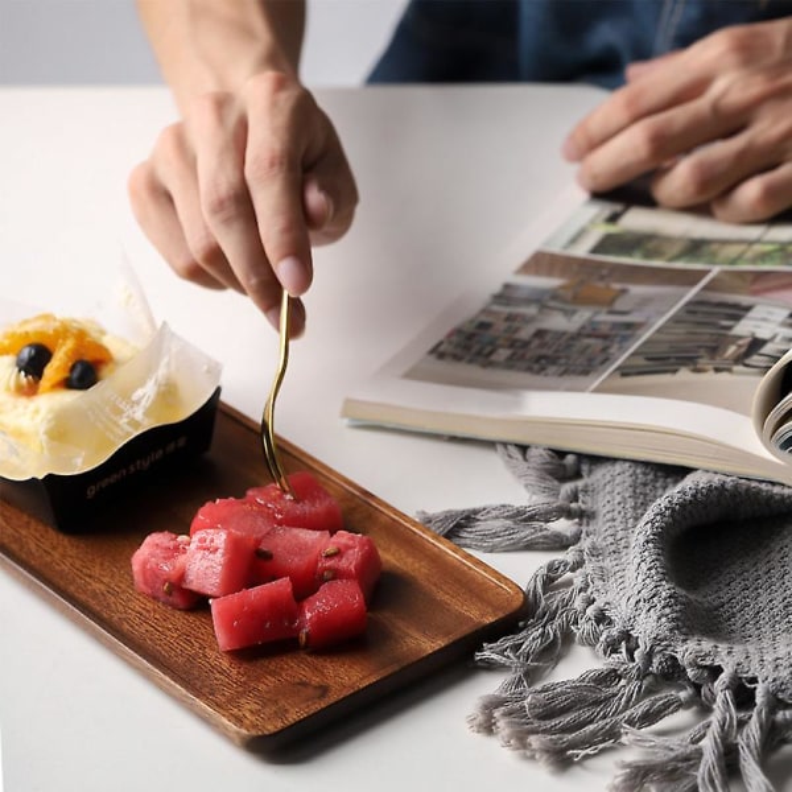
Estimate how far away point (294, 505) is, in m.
0.814
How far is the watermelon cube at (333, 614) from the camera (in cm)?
75.2
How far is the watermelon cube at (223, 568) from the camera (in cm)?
76.6
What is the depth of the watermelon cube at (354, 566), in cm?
77.8
